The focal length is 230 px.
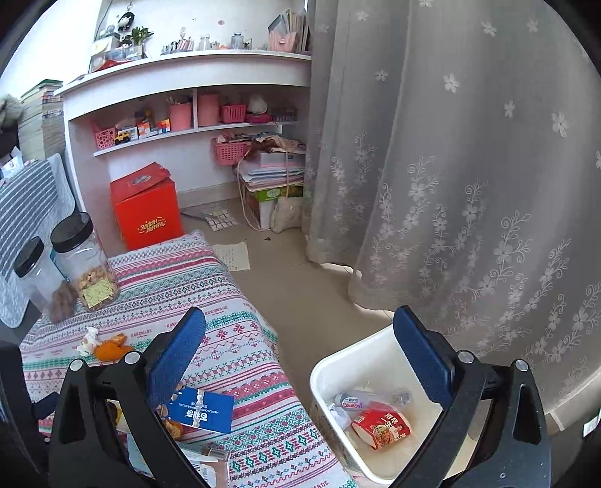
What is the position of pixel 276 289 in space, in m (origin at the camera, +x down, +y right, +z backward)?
(0.150, -0.083, -0.772)

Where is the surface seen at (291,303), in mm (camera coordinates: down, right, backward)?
(187, -30, -728)

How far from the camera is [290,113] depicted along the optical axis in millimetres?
982

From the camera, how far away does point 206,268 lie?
0.439 meters

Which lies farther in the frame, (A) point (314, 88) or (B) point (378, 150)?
(A) point (314, 88)

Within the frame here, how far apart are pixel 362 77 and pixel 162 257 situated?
67.0 cm

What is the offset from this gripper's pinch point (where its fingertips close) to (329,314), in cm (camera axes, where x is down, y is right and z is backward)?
(18.0, 9.0, -57.4)

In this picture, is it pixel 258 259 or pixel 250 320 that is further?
pixel 258 259

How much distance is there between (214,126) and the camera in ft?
2.866

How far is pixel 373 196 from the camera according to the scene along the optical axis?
66.0 centimetres

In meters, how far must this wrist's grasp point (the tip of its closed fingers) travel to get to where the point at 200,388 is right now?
0.243

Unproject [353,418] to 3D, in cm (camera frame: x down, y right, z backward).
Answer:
(37.9, 11.5, -39.3)

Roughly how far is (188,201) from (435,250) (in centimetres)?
118.1

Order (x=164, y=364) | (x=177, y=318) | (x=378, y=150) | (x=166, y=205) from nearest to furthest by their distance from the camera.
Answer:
(x=164, y=364) < (x=177, y=318) < (x=378, y=150) < (x=166, y=205)

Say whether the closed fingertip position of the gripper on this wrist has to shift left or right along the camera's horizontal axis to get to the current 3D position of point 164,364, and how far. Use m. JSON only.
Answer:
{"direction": "left", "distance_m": 0.050}

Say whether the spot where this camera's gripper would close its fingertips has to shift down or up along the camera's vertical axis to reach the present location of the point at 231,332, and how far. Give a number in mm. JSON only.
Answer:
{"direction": "down", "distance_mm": 100}

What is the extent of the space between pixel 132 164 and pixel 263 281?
0.883m

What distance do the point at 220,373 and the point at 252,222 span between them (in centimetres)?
86.0

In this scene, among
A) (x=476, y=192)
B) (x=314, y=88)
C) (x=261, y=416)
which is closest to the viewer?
(x=261, y=416)

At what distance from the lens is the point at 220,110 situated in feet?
2.876

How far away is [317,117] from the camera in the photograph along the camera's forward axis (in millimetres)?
682

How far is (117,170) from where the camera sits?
2.754 feet

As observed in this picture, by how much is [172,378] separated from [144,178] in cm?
96.3

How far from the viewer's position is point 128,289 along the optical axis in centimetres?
36.3

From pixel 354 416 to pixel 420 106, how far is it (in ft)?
2.187

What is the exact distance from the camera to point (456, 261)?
43.7 cm

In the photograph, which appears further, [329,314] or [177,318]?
[329,314]
